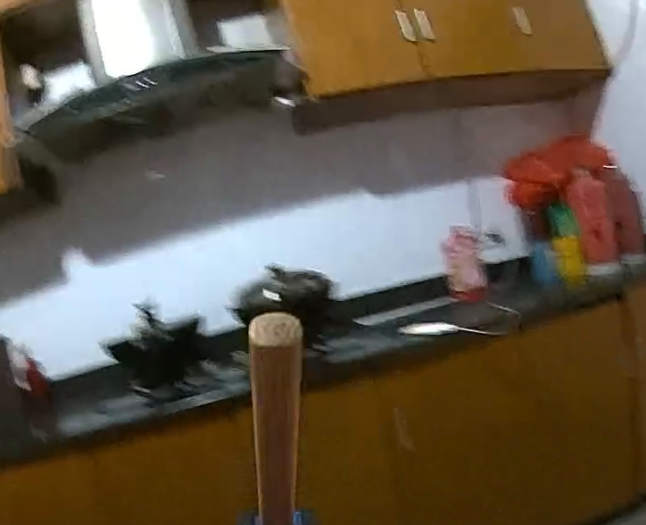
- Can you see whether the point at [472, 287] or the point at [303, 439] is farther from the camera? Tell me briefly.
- The point at [472, 287] is deeper.
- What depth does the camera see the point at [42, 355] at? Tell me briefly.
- It's roughly 1.79 metres from the lens.
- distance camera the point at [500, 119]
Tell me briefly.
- Its depth is about 2.08 metres.
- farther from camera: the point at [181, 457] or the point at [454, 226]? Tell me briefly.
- That's the point at [454, 226].
